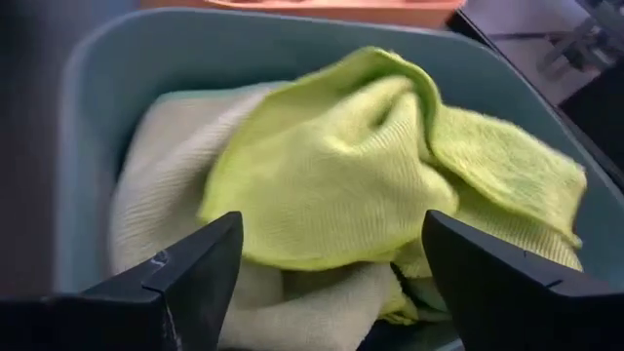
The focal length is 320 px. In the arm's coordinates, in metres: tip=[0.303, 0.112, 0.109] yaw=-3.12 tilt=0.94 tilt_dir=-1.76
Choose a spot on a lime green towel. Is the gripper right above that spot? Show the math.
Lime green towel: at (331, 156)
Going straight down, the gripper lands at: (326, 247)
Gap right in the picture: about -0.003 m
Gap up in the picture: about 0.029 m
Picture right, in the arm's axes = (cos(yaw), sin(yaw)) = (cos(-3.12), sin(-3.12)) = (-1.000, -0.022)
Picture up, in the arm's axes = (-sin(yaw), cos(yaw)) = (0.022, -1.000)
Move = gap right * picture right + gap up * picture up = -0.003 * (-1.000, -0.022) + 0.029 * (0.022, -1.000) = (0.004, -0.029) m
New position = tip + move = (0.303, 0.112) + (0.004, -0.029) = (0.307, 0.083) m
Length of the move = sqrt(0.004^2 + (-0.029)^2) = 0.029 m
Lined up (within 0.02 m)? 0.029 >= 0.02, so no
